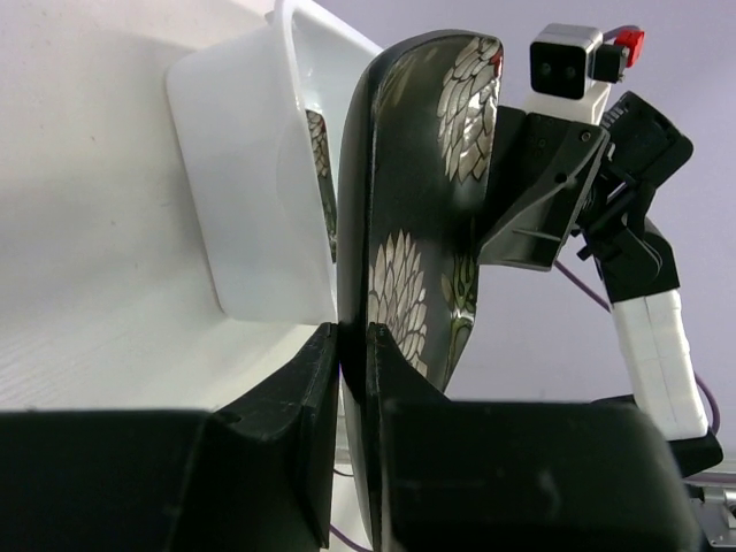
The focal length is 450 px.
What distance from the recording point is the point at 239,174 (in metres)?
0.395

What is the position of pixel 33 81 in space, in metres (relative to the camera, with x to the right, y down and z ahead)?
(-0.224, -0.133, 0.295)

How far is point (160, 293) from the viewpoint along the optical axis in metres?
0.388

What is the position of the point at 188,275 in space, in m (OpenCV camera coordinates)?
(-0.173, -0.006, 0.423)

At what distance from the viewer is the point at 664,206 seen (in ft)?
2.355

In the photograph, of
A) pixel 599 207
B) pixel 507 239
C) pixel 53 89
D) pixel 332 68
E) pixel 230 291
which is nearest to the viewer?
pixel 507 239

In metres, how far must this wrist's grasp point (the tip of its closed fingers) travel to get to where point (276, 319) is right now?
0.297

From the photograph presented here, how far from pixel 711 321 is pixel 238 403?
2.972 feet

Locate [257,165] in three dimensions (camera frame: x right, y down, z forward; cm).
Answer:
(-9.8, -10.0, 38.3)

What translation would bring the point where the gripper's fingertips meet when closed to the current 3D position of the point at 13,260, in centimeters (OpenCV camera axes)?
(-21.5, -2.9, 12.5)

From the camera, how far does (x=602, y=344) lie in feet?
2.640

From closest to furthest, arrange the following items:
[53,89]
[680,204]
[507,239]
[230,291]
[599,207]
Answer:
[507,239] < [53,89] < [599,207] < [230,291] < [680,204]

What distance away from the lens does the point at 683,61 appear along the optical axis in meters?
0.651

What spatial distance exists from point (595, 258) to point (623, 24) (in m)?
0.468

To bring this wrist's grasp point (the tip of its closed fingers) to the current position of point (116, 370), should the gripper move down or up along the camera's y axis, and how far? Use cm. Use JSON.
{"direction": "down", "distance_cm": 5.2}

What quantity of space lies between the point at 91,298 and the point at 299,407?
312 millimetres

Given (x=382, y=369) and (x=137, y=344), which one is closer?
(x=382, y=369)

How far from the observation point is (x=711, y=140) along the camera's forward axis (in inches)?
26.56

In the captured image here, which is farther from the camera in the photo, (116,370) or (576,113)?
(116,370)

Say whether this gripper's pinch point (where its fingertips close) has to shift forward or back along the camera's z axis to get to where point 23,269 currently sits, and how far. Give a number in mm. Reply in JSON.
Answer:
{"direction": "forward", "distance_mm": 131}

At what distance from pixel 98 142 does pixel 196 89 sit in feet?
0.327

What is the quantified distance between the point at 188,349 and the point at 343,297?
325 mm

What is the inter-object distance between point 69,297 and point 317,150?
33.6 centimetres

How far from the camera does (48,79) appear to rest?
12.01 inches

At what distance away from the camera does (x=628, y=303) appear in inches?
16.43

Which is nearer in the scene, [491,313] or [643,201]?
[643,201]

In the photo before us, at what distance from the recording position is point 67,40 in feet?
1.051
